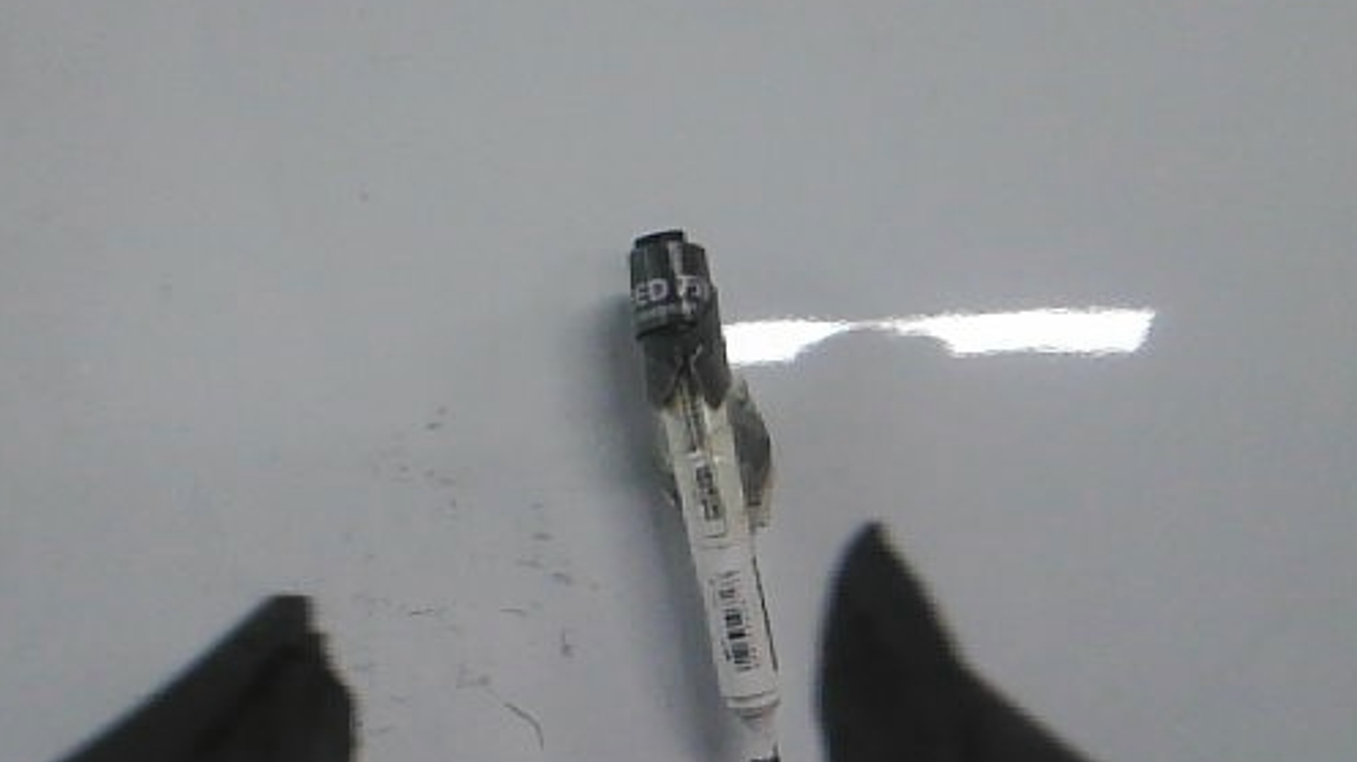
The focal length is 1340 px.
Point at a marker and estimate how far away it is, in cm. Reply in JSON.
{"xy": [711, 506], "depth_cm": 31.9}
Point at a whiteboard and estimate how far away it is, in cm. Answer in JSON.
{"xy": [126, 118], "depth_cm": 35.1}
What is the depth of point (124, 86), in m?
0.351
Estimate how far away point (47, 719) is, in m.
0.346
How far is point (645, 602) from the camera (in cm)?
34.4
